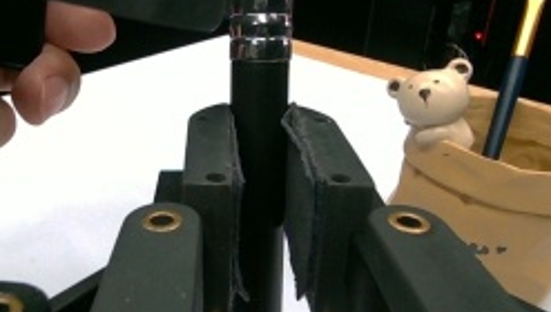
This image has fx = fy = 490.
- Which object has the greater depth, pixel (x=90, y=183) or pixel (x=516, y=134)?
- pixel (x=90, y=183)
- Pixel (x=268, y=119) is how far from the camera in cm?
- about 8.6 centimeters
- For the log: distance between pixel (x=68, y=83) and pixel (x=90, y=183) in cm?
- about 18.3 centimeters
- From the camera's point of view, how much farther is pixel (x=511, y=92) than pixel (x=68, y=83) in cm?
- about 9.7 centimeters
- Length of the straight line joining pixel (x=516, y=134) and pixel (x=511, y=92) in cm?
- about 2.3 centimeters
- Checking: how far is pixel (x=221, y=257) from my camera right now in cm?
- about 7.0 centimeters
